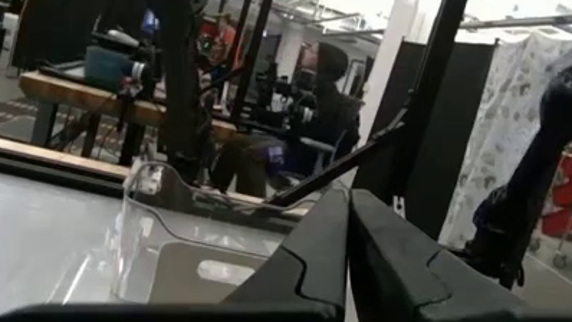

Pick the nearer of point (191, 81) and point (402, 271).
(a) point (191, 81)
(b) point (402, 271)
(b) point (402, 271)
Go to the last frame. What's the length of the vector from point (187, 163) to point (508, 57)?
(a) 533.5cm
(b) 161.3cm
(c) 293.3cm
(c) 293.3cm
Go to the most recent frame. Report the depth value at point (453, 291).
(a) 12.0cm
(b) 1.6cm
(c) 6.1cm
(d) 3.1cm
(c) 6.1cm
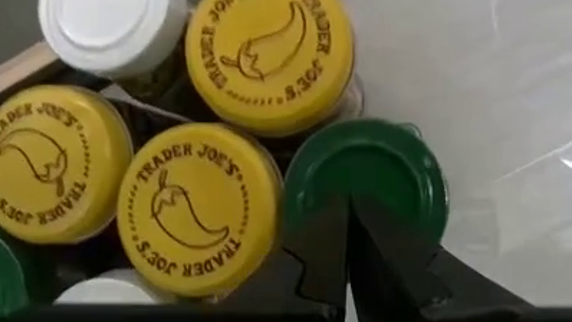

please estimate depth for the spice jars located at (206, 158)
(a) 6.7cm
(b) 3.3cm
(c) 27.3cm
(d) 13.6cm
(d) 13.6cm
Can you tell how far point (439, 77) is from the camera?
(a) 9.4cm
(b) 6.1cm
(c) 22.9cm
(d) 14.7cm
(c) 22.9cm
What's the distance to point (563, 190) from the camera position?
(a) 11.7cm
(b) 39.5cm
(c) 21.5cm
(c) 21.5cm
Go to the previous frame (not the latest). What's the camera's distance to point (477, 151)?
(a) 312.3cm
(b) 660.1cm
(a) 312.3cm
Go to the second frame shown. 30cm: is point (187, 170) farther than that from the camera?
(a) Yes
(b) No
(b) No
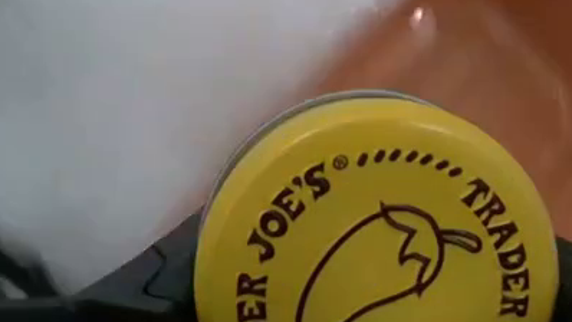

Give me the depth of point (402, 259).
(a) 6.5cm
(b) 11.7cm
(a) 6.5cm
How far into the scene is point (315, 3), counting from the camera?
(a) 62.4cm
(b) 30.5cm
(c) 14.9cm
(b) 30.5cm
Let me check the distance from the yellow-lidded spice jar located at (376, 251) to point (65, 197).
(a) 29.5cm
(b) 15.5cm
(a) 29.5cm
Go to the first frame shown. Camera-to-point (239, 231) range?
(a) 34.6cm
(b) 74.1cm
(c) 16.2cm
(b) 74.1cm
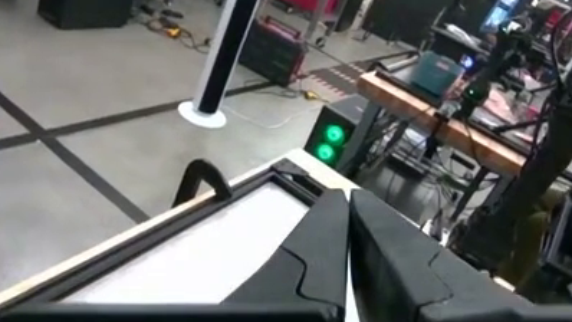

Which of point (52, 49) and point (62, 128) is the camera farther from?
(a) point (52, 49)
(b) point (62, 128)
(a) point (52, 49)
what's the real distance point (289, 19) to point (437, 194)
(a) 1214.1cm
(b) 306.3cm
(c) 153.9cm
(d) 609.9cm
(b) 306.3cm
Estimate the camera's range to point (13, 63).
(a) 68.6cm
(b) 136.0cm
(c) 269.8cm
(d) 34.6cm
(c) 269.8cm
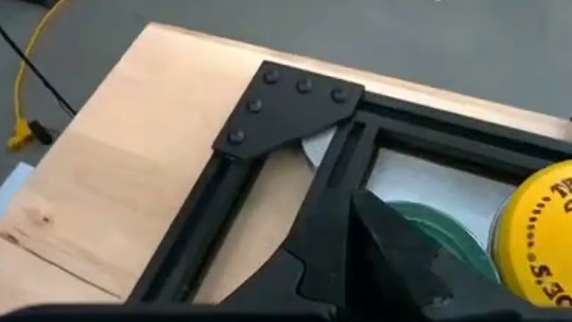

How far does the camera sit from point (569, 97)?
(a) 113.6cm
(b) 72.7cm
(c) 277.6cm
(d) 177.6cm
(a) 113.6cm
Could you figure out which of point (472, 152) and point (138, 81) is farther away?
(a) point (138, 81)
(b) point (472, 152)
(a) point (138, 81)
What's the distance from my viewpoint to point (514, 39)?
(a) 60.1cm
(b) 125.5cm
(b) 125.5cm
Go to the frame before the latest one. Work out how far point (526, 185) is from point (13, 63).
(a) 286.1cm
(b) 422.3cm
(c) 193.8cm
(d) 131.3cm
(a) 286.1cm
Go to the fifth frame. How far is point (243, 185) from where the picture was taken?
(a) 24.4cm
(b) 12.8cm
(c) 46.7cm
(a) 24.4cm
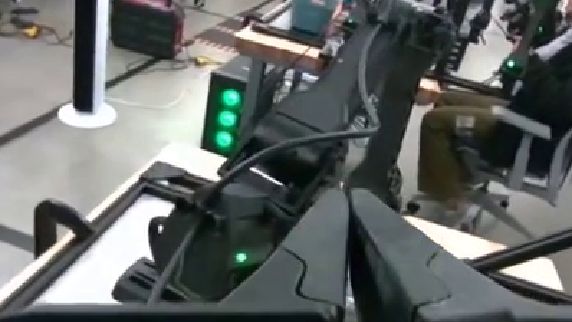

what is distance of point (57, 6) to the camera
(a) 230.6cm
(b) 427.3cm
(b) 427.3cm
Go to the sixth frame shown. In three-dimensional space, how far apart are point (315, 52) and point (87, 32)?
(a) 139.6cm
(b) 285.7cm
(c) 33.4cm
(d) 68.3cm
(a) 139.6cm
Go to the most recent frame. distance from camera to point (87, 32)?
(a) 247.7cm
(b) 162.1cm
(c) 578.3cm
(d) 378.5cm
(a) 247.7cm
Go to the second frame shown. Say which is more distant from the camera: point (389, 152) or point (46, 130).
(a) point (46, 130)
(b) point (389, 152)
(a) point (46, 130)
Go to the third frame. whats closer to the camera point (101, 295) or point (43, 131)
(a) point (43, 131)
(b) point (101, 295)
(b) point (101, 295)
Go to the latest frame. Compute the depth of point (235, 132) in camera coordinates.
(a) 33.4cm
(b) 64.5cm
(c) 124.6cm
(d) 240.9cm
(d) 240.9cm
